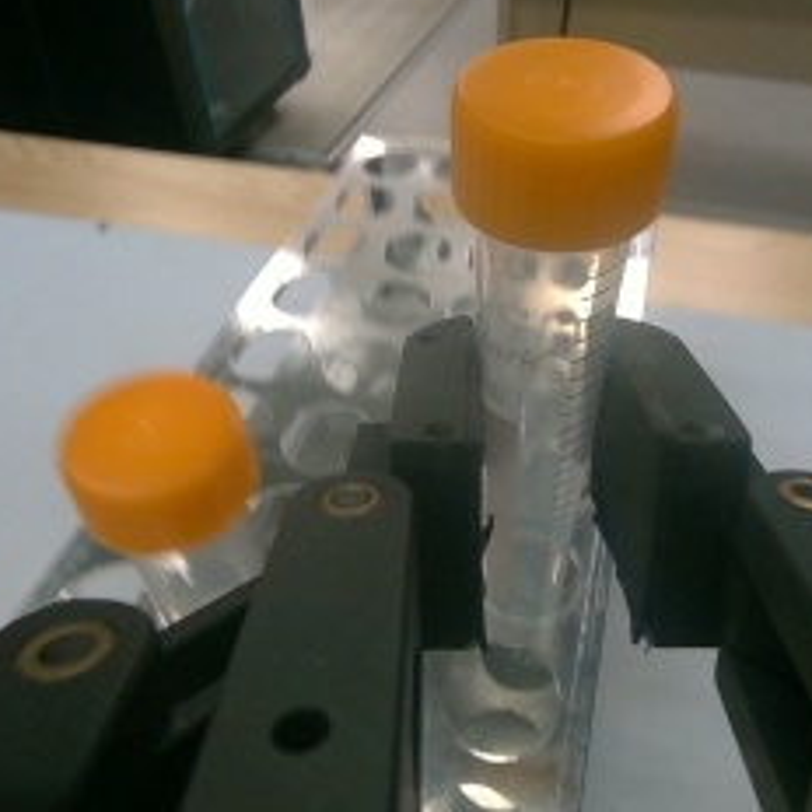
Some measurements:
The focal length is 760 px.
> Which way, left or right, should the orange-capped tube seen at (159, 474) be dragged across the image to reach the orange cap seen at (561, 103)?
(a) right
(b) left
(a) right
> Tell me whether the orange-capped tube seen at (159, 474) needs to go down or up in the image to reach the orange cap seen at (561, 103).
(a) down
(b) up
(b) up
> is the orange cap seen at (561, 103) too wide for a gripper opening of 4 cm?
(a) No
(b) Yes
(a) No
